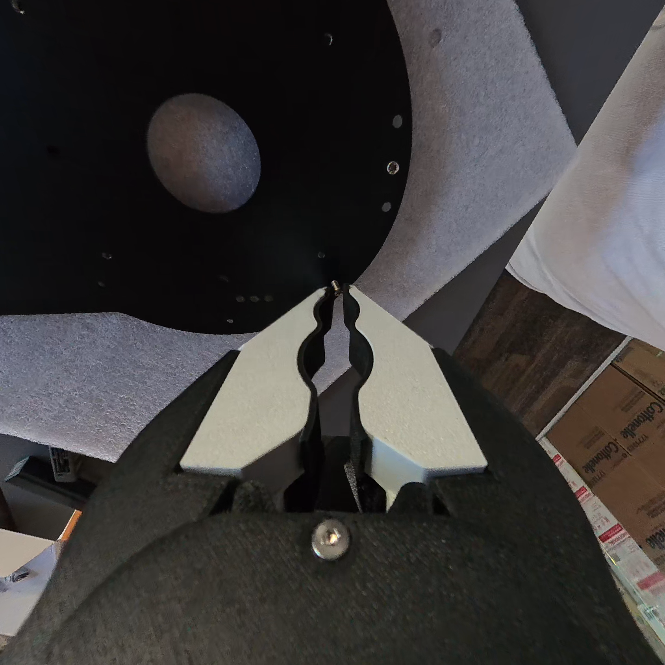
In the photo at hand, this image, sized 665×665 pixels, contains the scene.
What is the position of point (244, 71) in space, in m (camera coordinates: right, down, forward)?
(-0.030, -0.089, 0.104)

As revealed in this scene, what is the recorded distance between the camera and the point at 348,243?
144 millimetres

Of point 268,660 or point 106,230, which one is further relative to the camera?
point 106,230

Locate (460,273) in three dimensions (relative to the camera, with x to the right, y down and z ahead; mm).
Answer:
(73, -34, 177)

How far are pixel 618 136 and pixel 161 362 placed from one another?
0.298 metres

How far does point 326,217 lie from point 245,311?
60mm

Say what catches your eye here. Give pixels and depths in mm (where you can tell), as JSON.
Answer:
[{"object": "white sleeve", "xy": [617, 186], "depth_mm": 190}, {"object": "tiny silver screw", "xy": [336, 285]}, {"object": "black round plate", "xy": [85, 84], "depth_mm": 101}, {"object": "white foam sheet", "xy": [465, 112], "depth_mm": 127}]

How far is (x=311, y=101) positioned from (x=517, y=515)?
135 mm

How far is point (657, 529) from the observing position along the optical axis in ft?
5.569

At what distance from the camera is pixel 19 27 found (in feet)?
0.303

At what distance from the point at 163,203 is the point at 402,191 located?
98 millimetres

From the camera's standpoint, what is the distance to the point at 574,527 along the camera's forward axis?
0.055 m

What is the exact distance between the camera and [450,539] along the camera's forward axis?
2.01 inches

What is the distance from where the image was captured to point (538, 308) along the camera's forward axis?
5.240 feet

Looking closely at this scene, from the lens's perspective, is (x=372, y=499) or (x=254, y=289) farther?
(x=372, y=499)

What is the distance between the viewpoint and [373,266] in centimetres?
16.2

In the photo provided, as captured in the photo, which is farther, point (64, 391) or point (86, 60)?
point (64, 391)

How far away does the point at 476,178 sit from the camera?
5.64 inches
